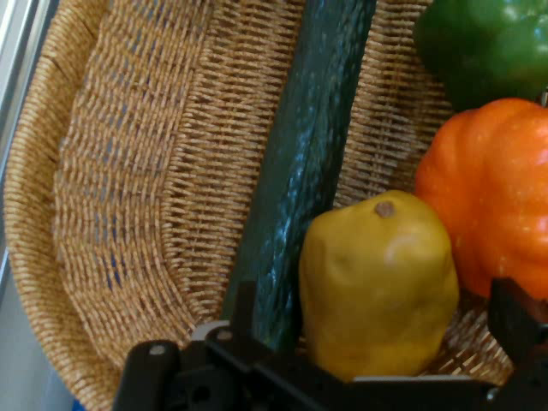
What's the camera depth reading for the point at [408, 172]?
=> about 274 millimeters
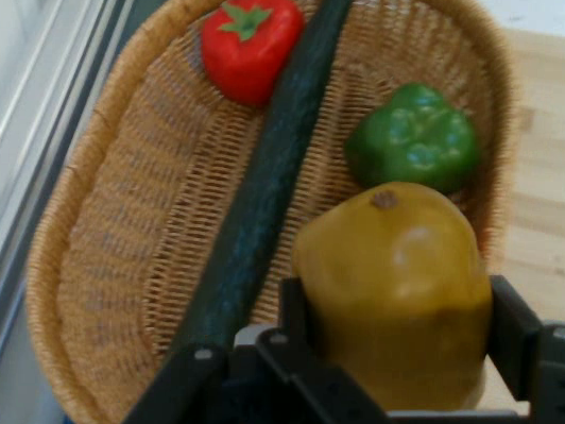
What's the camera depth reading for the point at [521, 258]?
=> about 411 millimeters
